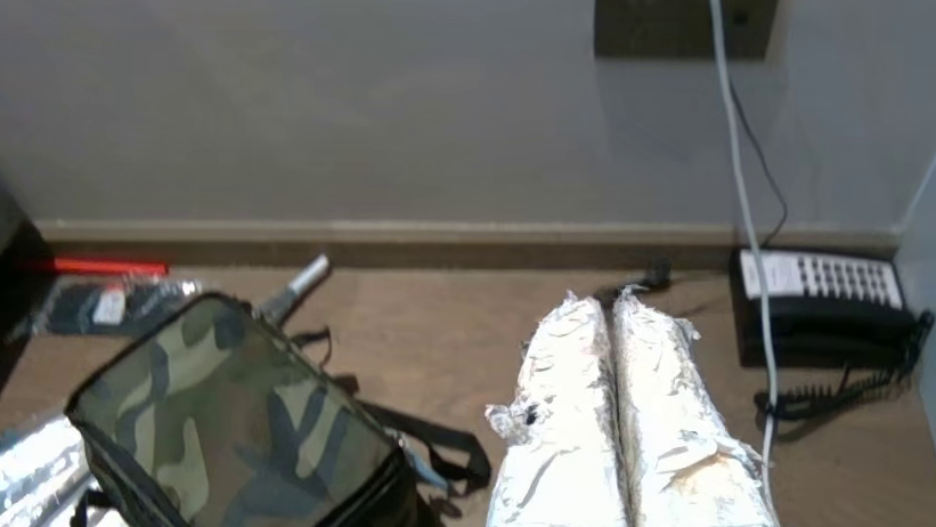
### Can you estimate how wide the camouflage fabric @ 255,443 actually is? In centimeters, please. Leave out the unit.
18.2

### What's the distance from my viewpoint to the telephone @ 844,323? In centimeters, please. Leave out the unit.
88.5

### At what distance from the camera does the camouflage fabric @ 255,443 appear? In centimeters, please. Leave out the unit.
68.6

